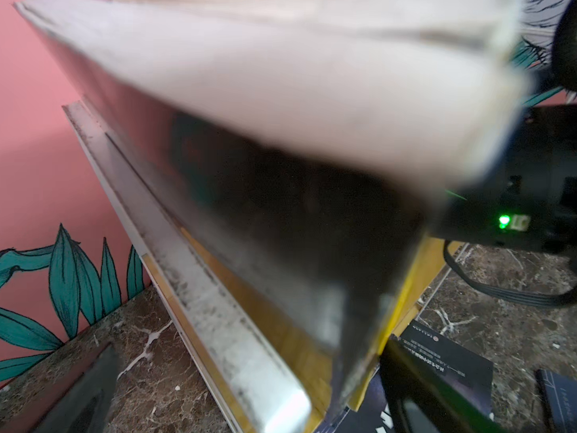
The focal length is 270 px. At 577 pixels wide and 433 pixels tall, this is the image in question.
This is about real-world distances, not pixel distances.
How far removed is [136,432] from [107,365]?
1.169ft

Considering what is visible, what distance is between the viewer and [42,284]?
1.082 ft

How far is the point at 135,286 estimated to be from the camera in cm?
45.6

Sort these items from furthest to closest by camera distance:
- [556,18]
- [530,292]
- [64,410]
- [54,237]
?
[556,18]
[530,292]
[54,237]
[64,410]

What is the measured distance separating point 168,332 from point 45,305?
18.2cm

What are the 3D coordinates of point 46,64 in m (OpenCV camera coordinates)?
(-0.252, -0.148, 0.235)

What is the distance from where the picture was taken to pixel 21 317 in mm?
328

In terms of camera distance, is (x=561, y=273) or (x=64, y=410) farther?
(x=561, y=273)

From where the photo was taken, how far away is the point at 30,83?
0.231 metres

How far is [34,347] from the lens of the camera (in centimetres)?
36.2

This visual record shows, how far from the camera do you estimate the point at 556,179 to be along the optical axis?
105 mm

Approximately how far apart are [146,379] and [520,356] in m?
0.521

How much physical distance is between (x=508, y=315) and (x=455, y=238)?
1.430 feet

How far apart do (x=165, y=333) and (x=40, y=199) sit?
0.837ft

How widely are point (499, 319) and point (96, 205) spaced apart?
61.3 centimetres

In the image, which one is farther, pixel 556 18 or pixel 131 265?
pixel 556 18

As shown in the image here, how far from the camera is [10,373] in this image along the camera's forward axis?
1.159 feet

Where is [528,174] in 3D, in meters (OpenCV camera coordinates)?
(0.083, -0.014, 0.108)

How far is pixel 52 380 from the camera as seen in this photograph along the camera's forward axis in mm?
355

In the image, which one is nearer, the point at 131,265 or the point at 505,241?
the point at 505,241

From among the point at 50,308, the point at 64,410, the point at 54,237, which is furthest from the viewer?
the point at 50,308

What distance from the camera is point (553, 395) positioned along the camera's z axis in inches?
15.51

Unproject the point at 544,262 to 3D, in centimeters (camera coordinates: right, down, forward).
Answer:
(42.7, 7.1, 53.4)
